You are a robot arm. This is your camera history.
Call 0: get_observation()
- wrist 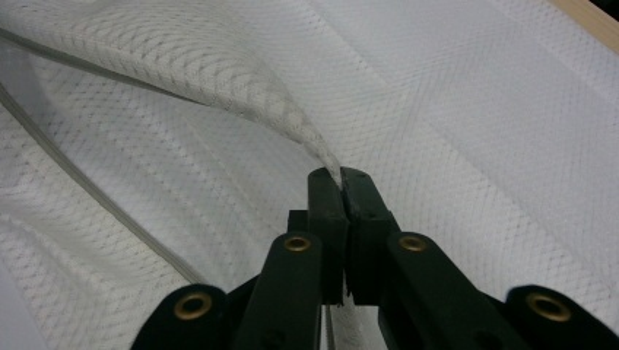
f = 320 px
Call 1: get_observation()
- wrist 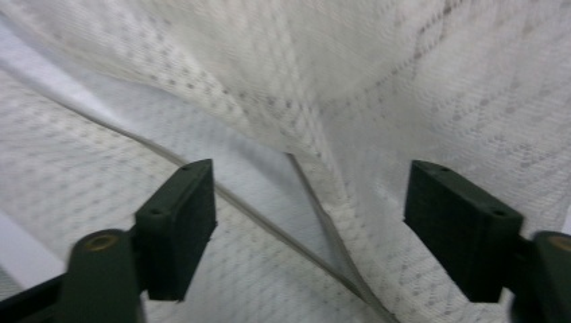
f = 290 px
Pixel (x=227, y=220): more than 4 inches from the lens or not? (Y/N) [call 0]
Y
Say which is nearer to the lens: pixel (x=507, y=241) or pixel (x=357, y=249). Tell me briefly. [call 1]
pixel (x=507, y=241)
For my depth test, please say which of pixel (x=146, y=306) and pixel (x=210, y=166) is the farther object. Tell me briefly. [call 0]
Pixel (x=210, y=166), it's more distant.
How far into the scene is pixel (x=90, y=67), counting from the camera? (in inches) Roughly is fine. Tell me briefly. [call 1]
Looks like 6 inches.
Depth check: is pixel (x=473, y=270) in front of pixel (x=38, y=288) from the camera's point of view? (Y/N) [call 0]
N
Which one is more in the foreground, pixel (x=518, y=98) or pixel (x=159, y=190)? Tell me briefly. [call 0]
Pixel (x=159, y=190) is in front.
